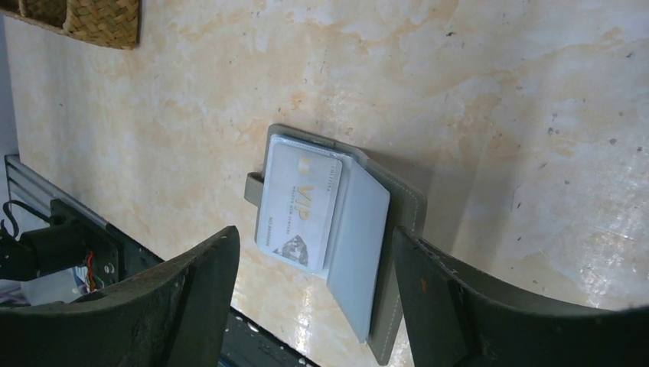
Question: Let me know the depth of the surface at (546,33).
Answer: 16 centimetres

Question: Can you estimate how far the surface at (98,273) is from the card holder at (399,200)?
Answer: 48 centimetres

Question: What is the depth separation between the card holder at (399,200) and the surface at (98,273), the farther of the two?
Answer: 30 centimetres

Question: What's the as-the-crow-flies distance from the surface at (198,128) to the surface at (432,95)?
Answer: 21 centimetres

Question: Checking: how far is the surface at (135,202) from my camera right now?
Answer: 39 centimetres

